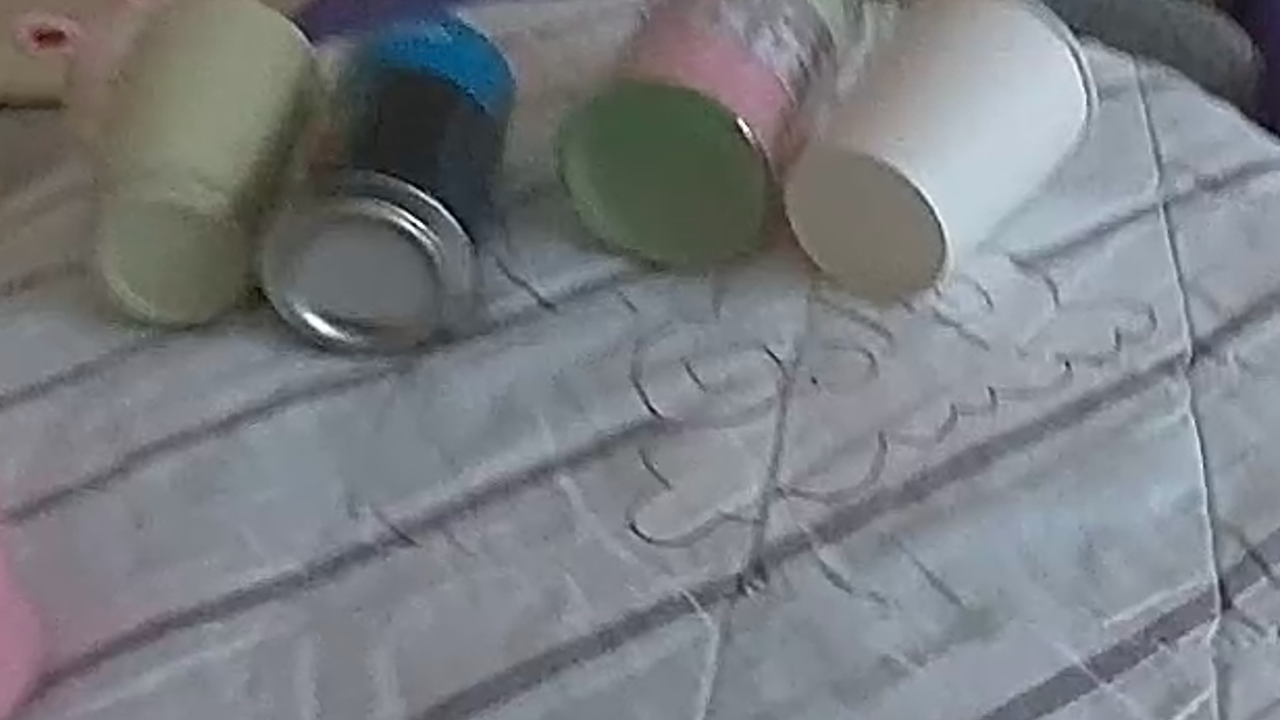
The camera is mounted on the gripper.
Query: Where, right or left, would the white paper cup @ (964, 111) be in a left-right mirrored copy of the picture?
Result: left
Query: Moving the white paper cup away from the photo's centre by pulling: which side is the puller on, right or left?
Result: right
